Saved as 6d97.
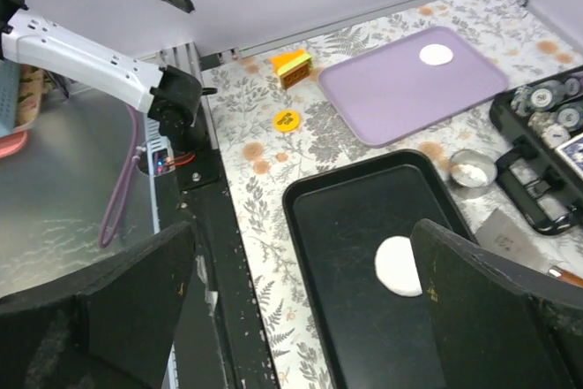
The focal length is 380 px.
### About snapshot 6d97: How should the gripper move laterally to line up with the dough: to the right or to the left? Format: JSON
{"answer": "right"}

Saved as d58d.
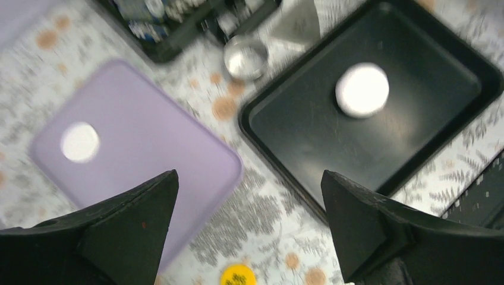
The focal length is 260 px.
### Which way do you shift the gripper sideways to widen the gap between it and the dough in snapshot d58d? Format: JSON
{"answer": "left"}

